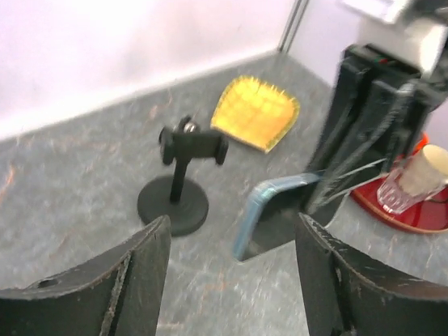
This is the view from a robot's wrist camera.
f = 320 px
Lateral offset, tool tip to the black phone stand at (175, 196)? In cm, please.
Best guess: 9.0 centimeters to the left.

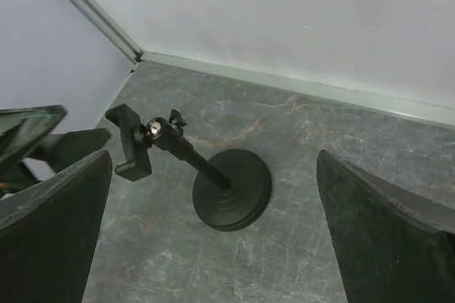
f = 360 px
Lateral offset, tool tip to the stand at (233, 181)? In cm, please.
Best guess: 2.3 centimeters to the right.

